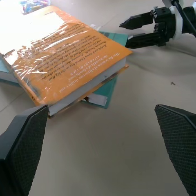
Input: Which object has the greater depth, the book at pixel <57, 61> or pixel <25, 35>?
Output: Pixel <25, 35>.
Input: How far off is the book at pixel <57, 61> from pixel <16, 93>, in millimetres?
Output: Approximately 100 mm.
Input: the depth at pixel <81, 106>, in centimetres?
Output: Approximately 25.5 cm.
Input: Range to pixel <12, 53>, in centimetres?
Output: Approximately 26.3 cm.
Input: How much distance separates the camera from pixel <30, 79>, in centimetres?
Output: Approximately 22.4 cm.
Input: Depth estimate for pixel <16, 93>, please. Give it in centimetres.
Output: Approximately 27.4 cm.
